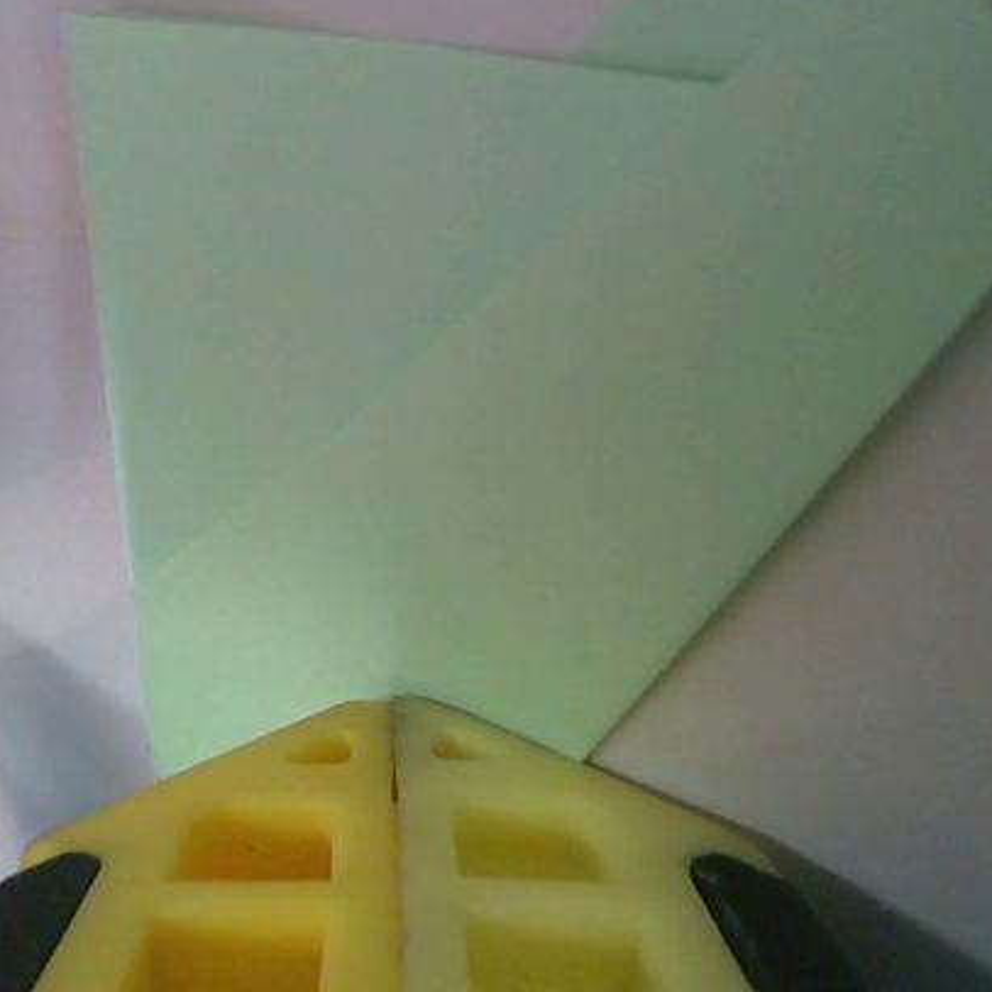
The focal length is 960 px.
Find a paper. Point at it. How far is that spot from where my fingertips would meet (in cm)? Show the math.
Where the fingertips would meet: at (397, 749), depth ~ 9.4 cm
Paper: at (511, 541), depth ~ 7.6 cm
Ahead = object depth - fingertip depth = 7.6 - 9.4 = -1.8 cm
Right of the fingertips ~ 0.9 cm
Down from the fingertips ~ -2.3 cm
Distance = sqrt(ahead**2 + right**2 + down**2) = sqrt((-1.8)**2 + 0.9**2 + (-2.3)**2) = 3.1 cm
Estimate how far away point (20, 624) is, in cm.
17.2
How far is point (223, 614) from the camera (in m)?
0.114
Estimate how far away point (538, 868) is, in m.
0.073
